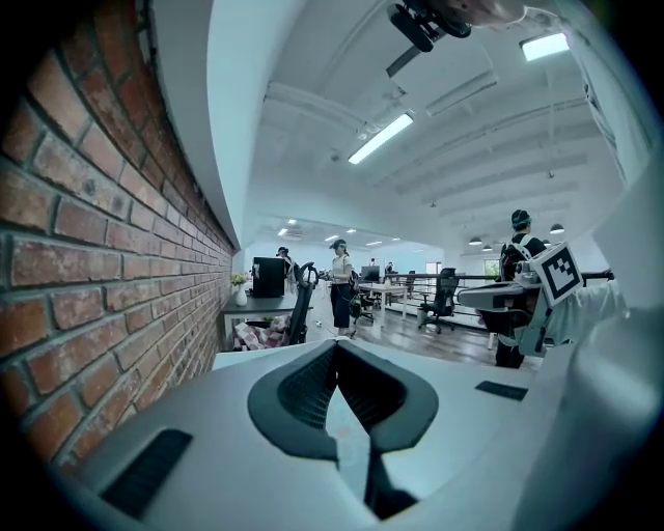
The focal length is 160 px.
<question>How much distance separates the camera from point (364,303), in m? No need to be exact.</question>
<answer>3.28</answer>
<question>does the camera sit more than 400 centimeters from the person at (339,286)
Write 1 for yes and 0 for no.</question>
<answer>0</answer>
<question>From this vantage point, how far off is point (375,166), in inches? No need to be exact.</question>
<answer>117</answer>
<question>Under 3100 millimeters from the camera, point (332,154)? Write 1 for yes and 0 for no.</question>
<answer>1</answer>
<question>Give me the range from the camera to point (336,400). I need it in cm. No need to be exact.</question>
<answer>34</answer>
